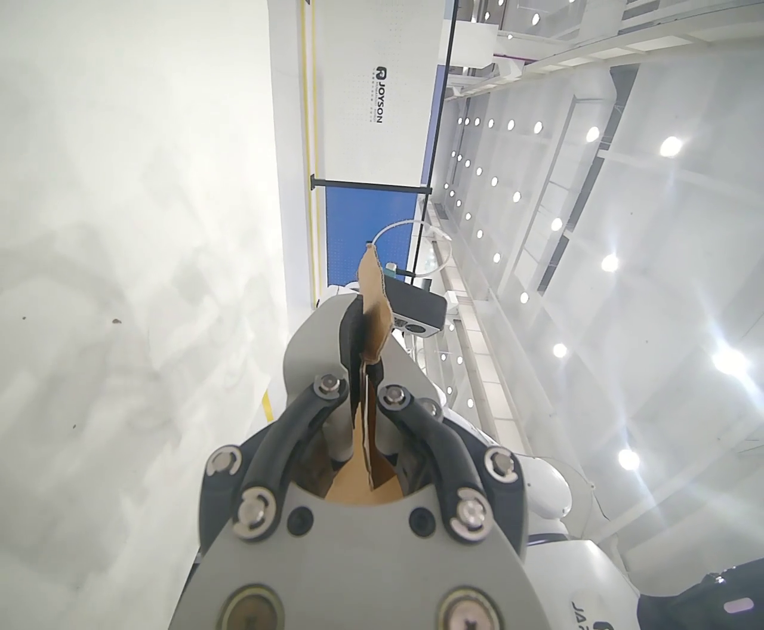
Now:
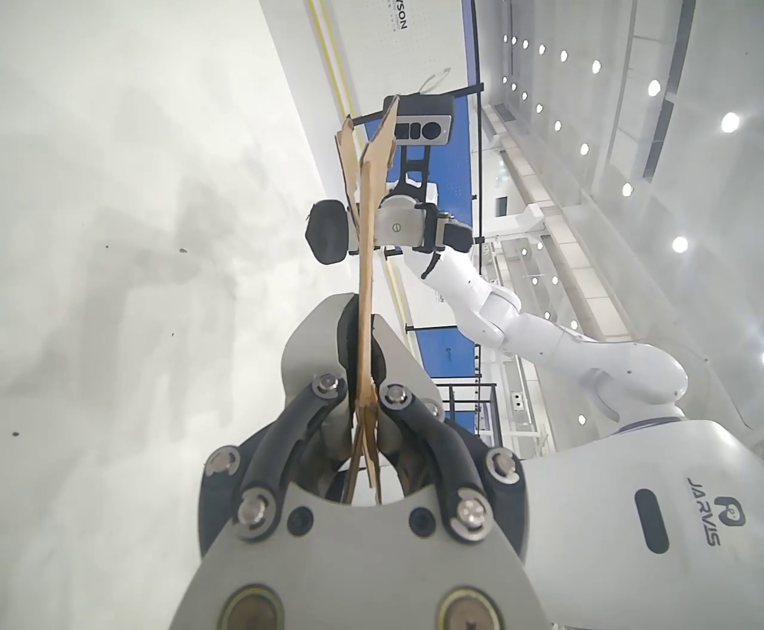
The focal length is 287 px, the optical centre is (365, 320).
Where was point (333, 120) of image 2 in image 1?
[300, 176]
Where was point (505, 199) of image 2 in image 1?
[430, 281]
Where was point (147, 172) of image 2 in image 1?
[105, 235]
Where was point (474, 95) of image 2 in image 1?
[423, 195]
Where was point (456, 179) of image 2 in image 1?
[397, 254]
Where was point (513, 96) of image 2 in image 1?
[450, 200]
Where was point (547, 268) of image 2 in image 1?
[454, 348]
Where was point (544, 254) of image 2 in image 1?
[454, 335]
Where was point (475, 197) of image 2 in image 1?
[409, 273]
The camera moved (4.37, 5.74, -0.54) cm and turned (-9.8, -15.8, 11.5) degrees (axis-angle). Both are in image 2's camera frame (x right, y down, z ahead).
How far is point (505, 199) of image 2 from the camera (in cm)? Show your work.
Match in image 1: (430, 281)
Lens distortion: small
Corrected for the turn = (430, 281) rotated by (9.8, 15.8, -11.5) degrees = (510, 199)
Shift in x = 510 - 505 = 5 px, too small to triangulate
Depth ≈ 628.3 cm
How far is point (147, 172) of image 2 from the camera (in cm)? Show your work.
Match in image 1: (105, 235)
Lens distortion: too large to triangulate
Depth ≈ 21.5 cm
